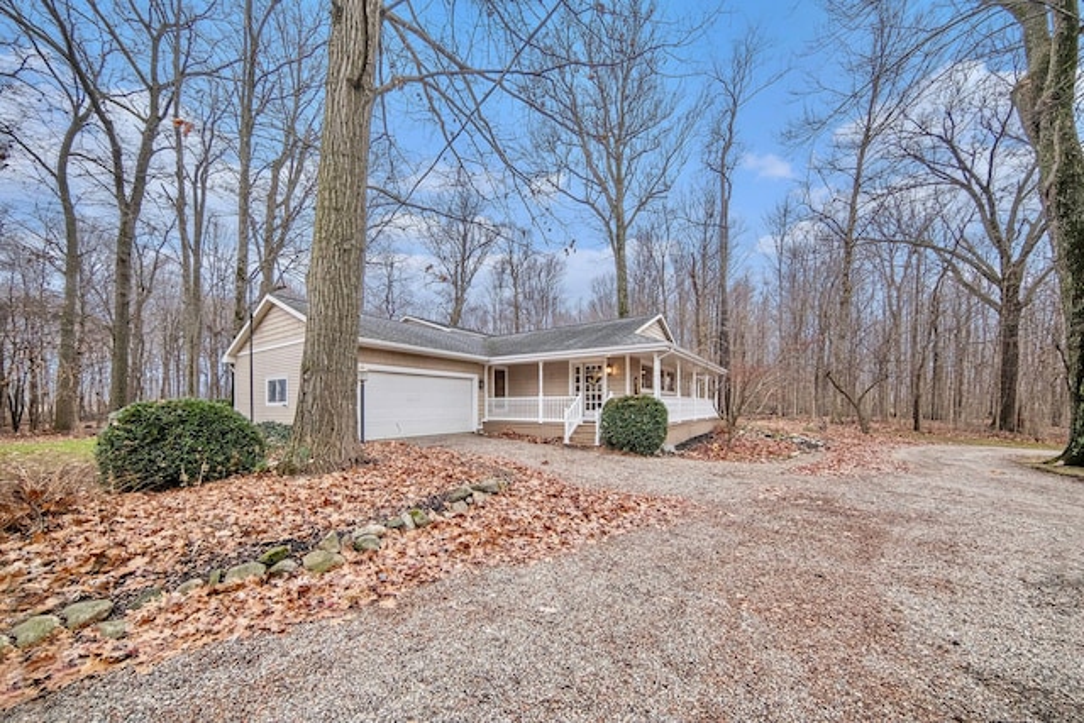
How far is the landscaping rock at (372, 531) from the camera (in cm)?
403.9
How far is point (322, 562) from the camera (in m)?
3.512
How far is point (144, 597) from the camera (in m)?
2.961
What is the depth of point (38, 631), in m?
2.520
